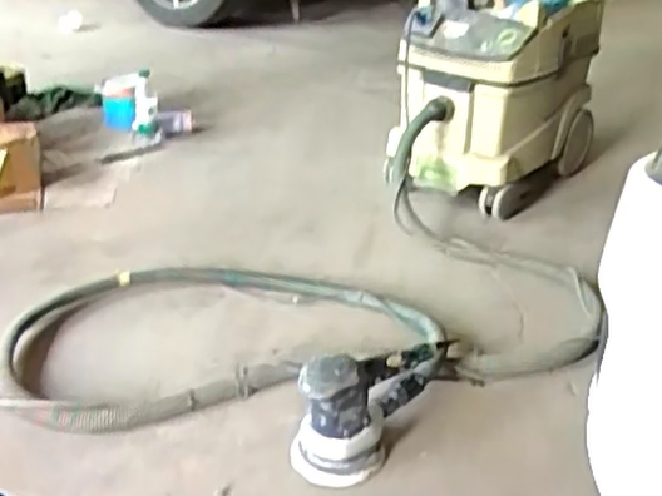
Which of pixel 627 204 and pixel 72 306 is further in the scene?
pixel 72 306

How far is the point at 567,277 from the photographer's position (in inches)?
73.22

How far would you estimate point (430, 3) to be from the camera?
2.21m

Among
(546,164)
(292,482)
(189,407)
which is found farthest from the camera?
(546,164)

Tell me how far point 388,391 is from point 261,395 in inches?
9.43

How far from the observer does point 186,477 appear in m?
1.36

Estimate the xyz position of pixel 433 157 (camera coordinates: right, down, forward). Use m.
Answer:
(0.276, -0.246, 2.285)

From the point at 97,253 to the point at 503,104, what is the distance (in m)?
1.06

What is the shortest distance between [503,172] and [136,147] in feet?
3.78

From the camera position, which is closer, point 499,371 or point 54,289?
point 499,371

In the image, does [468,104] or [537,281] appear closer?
[537,281]

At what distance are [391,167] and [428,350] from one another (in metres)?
1.00

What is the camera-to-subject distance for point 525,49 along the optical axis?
2.07 meters

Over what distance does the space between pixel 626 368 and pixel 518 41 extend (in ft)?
4.11

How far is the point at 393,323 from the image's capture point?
1791 millimetres

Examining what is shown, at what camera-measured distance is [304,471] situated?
135.2cm

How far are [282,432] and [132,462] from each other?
252mm

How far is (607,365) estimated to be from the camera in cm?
102.8

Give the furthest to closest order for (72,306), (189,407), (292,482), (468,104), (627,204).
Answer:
1. (468,104)
2. (72,306)
3. (189,407)
4. (292,482)
5. (627,204)

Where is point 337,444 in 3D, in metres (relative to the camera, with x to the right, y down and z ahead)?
(0.011, 0.311, 1.340)

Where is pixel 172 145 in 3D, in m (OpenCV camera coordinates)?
(-0.490, -0.316, 2.622)

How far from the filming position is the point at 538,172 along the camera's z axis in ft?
8.54

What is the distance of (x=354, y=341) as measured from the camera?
69.93 inches
